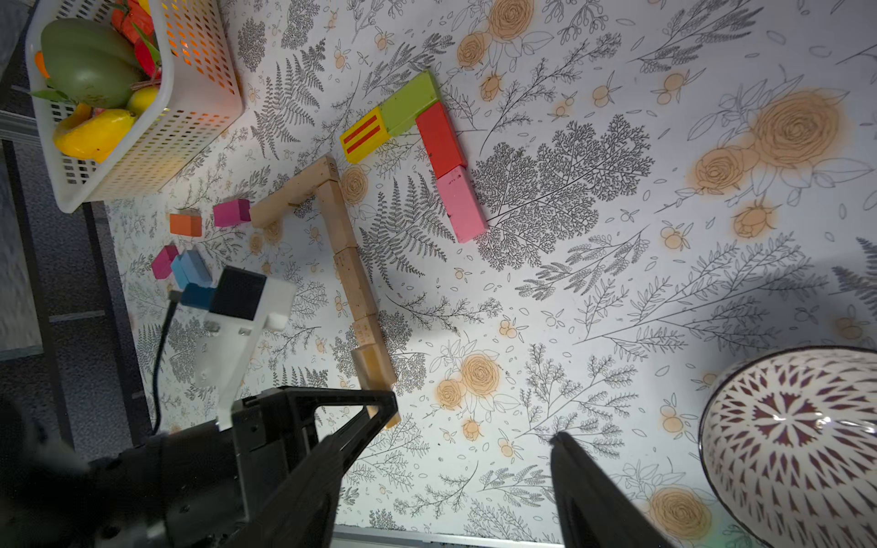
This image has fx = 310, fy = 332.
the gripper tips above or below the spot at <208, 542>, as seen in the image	above
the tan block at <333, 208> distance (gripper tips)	12.1 inches
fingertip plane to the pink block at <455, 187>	8.9 inches
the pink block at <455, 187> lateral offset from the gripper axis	right 0.4 inches
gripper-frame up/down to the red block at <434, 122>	up 3.1 inches
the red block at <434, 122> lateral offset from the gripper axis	left 0.4 inches
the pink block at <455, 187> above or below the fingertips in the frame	above
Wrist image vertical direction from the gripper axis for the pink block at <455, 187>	up
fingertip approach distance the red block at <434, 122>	10.1 inches
